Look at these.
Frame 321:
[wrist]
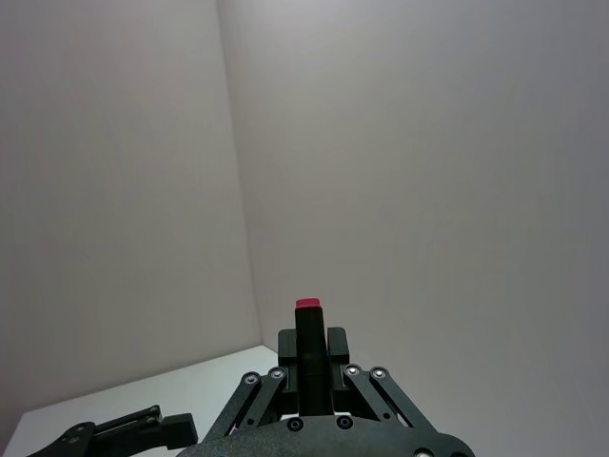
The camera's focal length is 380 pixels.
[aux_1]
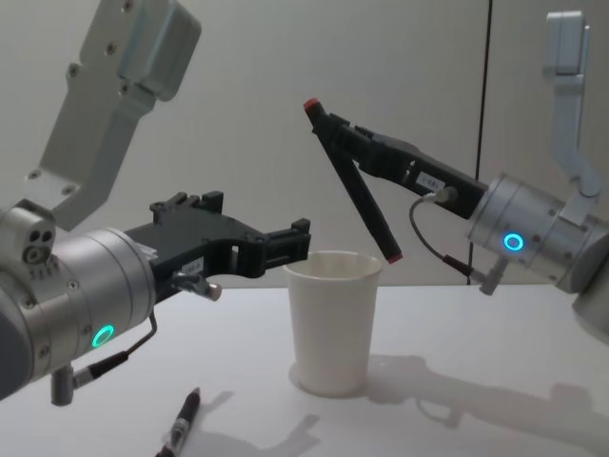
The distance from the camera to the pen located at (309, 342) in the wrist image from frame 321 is 0.15 meters.
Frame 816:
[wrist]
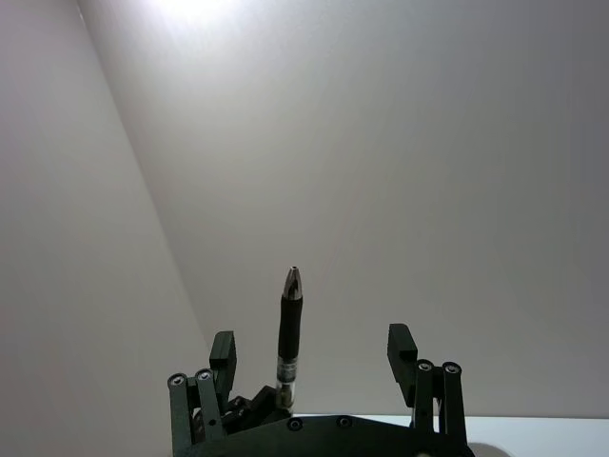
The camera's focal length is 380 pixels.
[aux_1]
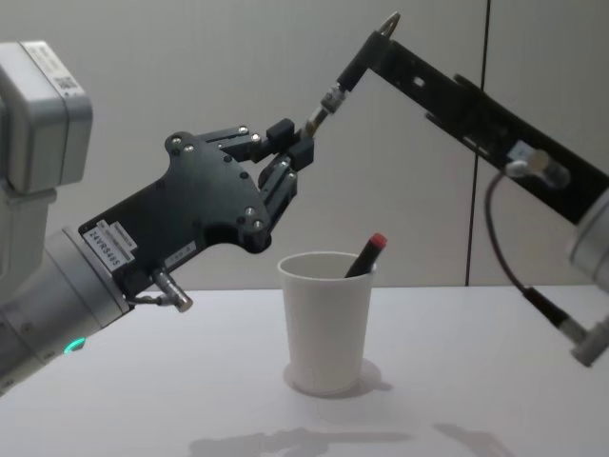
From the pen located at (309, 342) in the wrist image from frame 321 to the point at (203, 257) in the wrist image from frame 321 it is 0.72 meters.
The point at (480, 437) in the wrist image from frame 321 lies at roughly 0.42 meters from the camera.
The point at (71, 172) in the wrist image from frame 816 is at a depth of 0.79 meters.
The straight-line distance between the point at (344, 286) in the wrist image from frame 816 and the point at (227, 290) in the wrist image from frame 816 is 0.32 meters.
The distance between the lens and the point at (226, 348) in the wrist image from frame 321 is 0.87 meters.
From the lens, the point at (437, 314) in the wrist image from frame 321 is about 0.44 meters away.
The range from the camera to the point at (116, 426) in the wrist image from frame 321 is 0.22 meters.
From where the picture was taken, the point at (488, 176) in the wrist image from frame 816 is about 0.45 meters away.
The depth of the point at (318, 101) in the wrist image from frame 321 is 0.56 meters.
